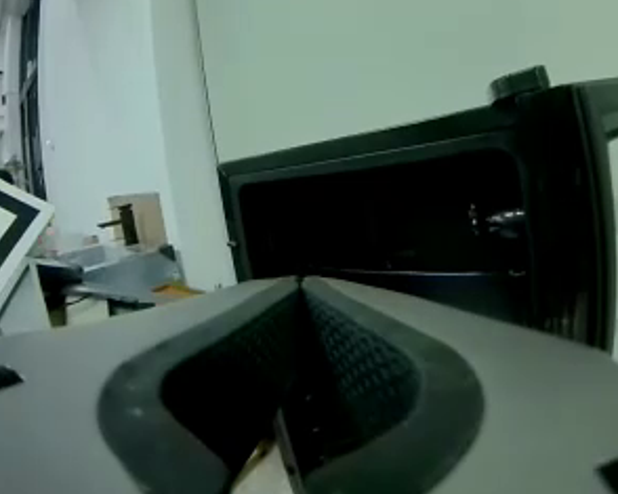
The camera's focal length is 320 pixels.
The surface at (352, 125) has a depth from the camera of 0.875 m.
The estimated distance from the surface at (282, 5) to the surface at (120, 177) is 1.099 m.
When the surface at (120, 177) and the surface at (326, 167) are compared by distance to the camera, the closer is the surface at (326, 167).
The surface at (265, 143) lies at roughly 1.082 m from the camera.
